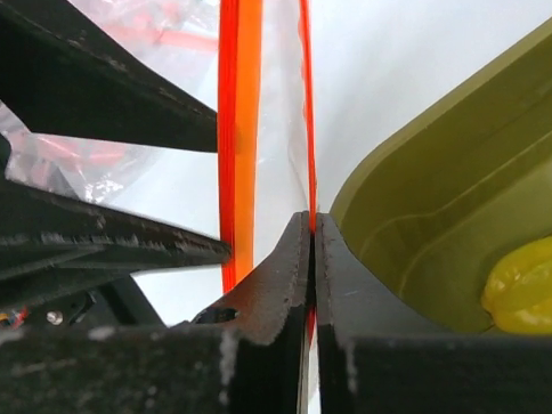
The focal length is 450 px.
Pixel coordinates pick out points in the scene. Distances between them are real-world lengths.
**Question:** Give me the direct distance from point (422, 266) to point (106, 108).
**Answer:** From point (422, 266) to point (106, 108) it is 0.223 m.

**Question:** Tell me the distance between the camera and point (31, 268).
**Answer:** The distance between the lens and point (31, 268) is 0.119 m.

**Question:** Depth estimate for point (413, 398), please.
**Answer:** The camera is separated from point (413, 398) by 0.034 m.

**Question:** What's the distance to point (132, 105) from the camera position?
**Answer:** The depth of point (132, 105) is 0.155 m.

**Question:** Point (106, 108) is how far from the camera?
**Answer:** From the lens, point (106, 108) is about 0.153 m away.

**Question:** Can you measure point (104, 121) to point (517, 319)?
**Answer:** Point (104, 121) and point (517, 319) sit about 0.238 m from each other.

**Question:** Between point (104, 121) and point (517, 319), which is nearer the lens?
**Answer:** Looking at point (517, 319) and point (104, 121), the camera sits closer to point (104, 121).

